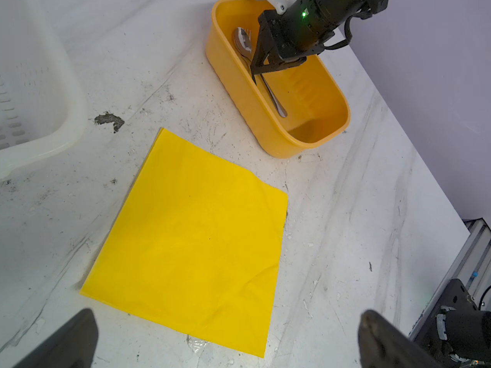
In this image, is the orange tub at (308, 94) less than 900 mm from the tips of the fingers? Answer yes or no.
Yes
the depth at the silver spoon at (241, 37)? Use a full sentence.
Measured from the camera, the silver spoon at (241, 37) is 444 mm away.
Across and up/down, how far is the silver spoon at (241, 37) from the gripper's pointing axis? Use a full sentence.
It's 25 mm to the right and 86 mm up in the gripper's frame.
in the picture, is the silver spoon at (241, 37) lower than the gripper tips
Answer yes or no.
No.
